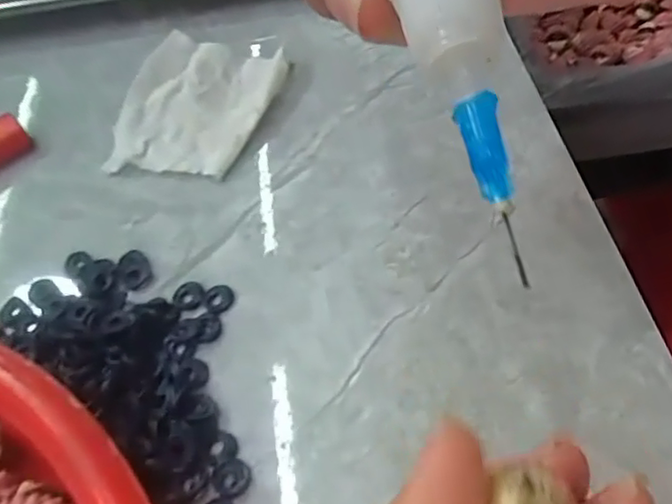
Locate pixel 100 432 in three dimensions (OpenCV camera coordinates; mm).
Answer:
(-52, 40, 136)

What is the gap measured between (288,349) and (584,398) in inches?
3.06

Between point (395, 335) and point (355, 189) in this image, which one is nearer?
point (395, 335)

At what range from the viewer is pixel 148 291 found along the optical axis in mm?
188

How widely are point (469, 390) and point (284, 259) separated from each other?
68 mm

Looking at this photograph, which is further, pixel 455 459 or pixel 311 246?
pixel 311 246

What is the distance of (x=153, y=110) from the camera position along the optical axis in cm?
23.4

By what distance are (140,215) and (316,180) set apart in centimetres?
6.0

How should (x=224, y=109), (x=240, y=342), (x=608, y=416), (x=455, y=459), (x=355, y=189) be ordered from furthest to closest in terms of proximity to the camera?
(x=224, y=109) → (x=355, y=189) → (x=240, y=342) → (x=608, y=416) → (x=455, y=459)

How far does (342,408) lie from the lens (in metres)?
0.159

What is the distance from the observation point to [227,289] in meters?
0.184

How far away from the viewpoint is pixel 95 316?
0.175 metres

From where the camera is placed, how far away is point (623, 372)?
0.505 ft

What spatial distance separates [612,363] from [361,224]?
0.081m

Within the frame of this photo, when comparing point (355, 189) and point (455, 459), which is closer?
point (455, 459)

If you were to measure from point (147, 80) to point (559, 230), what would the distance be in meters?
0.164

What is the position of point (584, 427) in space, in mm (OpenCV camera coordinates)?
(60, 42, 148)

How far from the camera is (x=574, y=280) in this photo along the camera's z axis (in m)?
0.172

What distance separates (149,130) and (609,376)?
175mm

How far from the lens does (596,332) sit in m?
0.161

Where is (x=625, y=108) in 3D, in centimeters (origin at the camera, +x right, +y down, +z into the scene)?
(18.5, -9.2, 39.2)

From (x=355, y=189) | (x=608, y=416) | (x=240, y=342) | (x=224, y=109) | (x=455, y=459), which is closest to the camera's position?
(x=455, y=459)

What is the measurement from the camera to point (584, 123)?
398 millimetres
